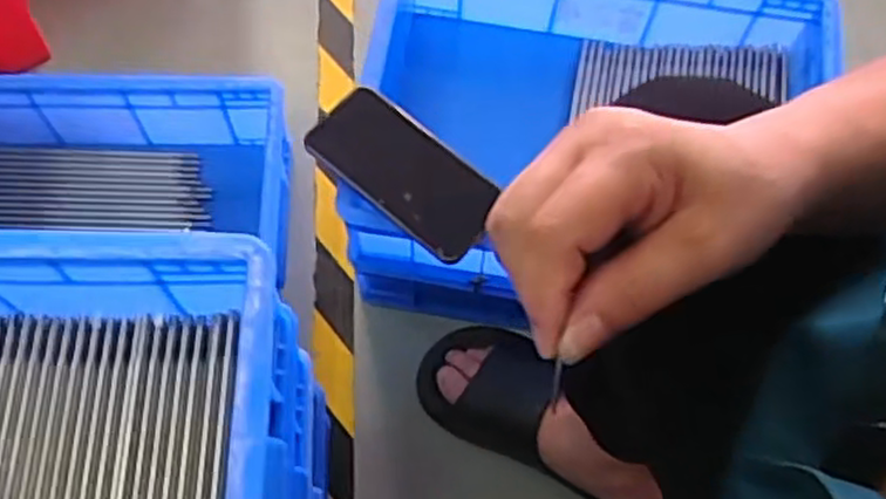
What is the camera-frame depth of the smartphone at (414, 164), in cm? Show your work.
Edge pixels: (331, 110), (483, 236)
Real size across the view ≈ 15.8 cm
Size in the image = √((483 − 331)² + (236 − 110)²) = 197 px
Focal length ≈ 830 px
Depth = focal length × real size ÷ size in the image = 830 × 15.8 ÷ 197 = 66.6 cm
